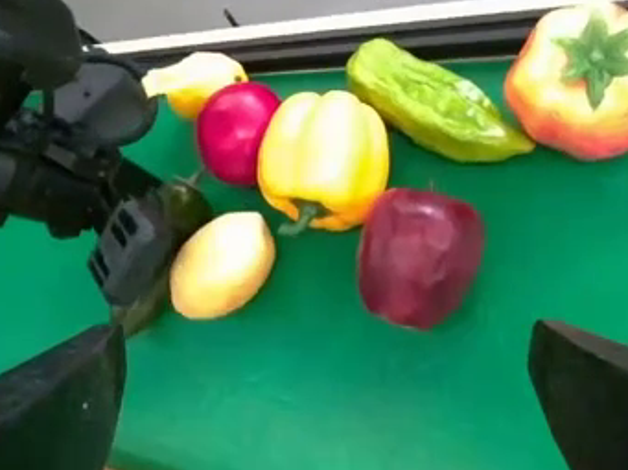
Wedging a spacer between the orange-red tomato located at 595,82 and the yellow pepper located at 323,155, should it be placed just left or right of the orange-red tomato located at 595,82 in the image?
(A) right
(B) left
B

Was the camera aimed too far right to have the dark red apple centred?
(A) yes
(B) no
B

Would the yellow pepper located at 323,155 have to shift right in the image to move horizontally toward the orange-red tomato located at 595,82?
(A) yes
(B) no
A

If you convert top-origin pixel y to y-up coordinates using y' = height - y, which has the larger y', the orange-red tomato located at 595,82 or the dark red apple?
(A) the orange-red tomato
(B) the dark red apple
A

